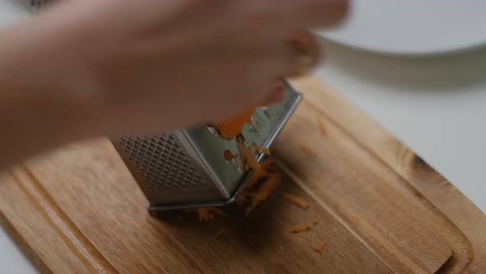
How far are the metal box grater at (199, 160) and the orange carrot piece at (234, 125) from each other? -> 0.039 metres.
